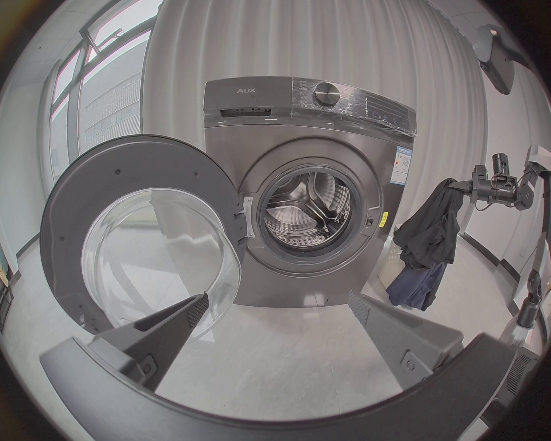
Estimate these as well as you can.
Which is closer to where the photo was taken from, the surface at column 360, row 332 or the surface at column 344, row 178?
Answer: the surface at column 344, row 178
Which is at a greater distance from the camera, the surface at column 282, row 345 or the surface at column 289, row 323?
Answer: the surface at column 289, row 323
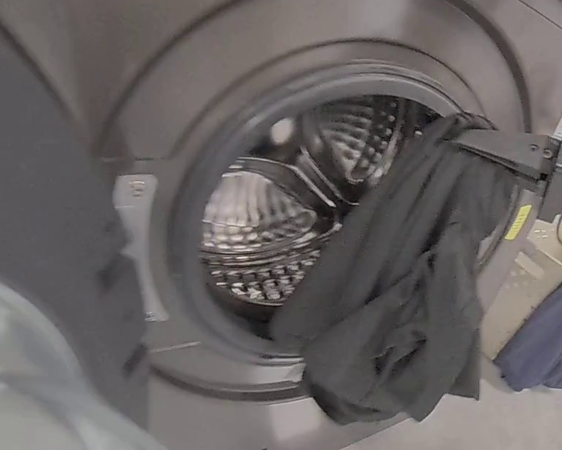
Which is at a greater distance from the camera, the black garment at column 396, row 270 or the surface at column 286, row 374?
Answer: the surface at column 286, row 374
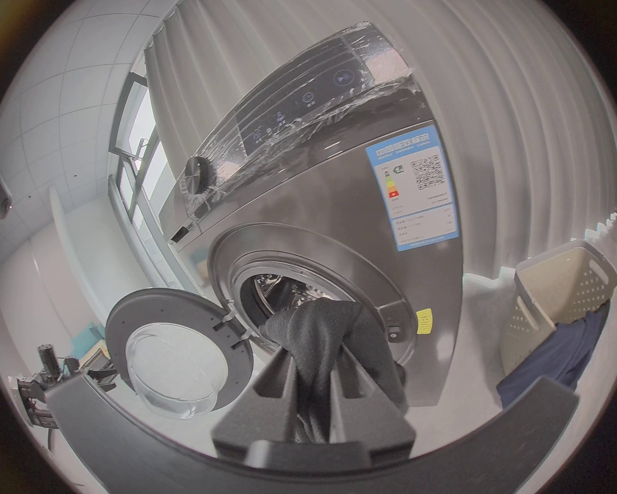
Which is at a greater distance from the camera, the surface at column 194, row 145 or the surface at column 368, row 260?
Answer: the surface at column 194, row 145
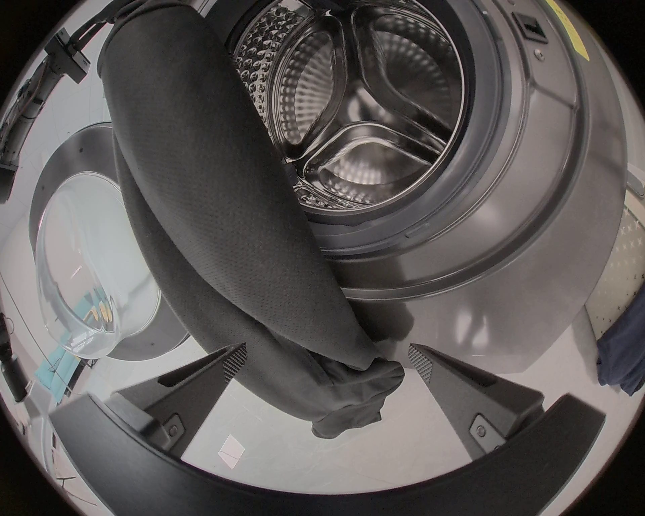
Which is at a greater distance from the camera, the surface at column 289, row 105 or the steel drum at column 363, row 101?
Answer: the surface at column 289, row 105
